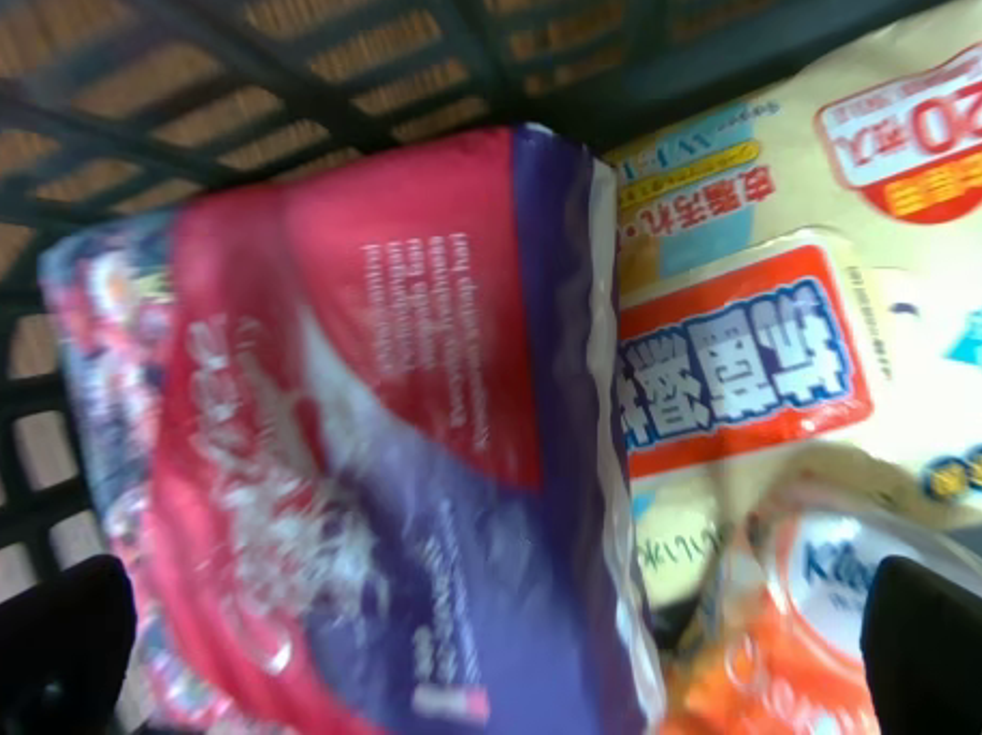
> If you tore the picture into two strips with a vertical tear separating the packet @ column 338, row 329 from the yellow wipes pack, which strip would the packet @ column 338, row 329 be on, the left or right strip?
left
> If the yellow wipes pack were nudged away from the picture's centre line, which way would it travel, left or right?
right
